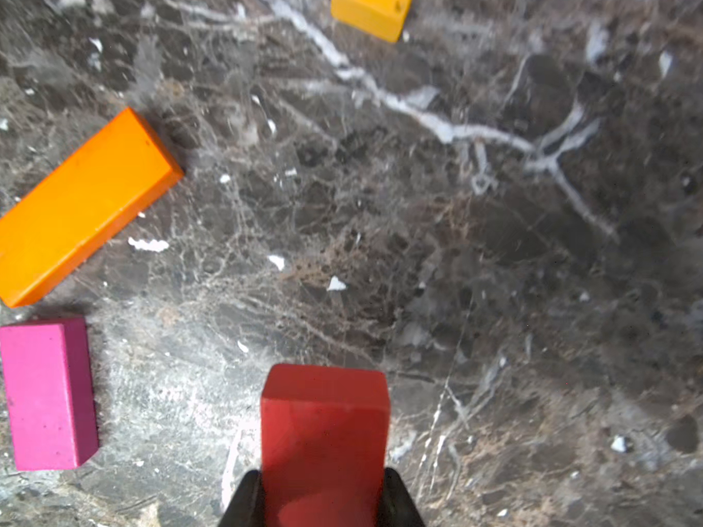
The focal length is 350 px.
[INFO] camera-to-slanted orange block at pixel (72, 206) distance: 132 mm
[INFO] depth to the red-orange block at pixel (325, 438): 76 mm
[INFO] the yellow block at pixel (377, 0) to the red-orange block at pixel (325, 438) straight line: 146 mm
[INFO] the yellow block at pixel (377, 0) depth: 140 mm
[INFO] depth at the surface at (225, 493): 156 mm
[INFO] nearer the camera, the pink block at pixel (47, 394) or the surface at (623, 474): the pink block at pixel (47, 394)
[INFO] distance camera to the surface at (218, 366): 153 mm
